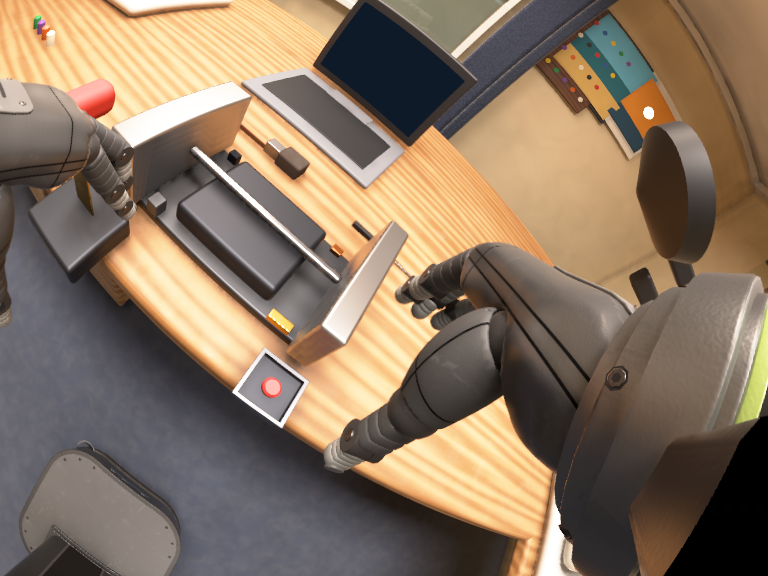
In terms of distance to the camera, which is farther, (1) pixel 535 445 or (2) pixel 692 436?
(1) pixel 535 445

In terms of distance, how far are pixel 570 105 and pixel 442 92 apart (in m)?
1.575

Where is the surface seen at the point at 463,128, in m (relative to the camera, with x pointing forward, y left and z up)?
(2.102, -0.601, 1.205)

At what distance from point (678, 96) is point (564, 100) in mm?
942

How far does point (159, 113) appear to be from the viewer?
0.301 m

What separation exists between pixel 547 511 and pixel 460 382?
0.921 metres

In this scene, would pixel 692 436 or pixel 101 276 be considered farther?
pixel 101 276

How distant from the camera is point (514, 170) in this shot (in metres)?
2.164

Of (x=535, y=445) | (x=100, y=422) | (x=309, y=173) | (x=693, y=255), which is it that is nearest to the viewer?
(x=535, y=445)

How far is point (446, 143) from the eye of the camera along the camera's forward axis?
120.2 centimetres

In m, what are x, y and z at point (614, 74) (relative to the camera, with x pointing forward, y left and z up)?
(1.329, -1.534, 1.421)

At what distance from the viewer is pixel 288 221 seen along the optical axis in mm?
468

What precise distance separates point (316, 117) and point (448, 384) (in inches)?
31.54

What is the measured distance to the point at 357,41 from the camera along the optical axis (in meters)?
0.733

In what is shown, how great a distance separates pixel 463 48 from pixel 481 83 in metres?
0.331

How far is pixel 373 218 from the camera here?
0.692m

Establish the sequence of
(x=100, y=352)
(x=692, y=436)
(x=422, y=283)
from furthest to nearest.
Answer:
(x=100, y=352) → (x=422, y=283) → (x=692, y=436)

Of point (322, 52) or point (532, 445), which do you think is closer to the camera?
point (532, 445)

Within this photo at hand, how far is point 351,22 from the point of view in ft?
2.274

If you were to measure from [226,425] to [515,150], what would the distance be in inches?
96.51

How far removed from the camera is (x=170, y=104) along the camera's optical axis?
0.317 m

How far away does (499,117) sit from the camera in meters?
1.941

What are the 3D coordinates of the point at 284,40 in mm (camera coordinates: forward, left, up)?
(850, 363, 903)
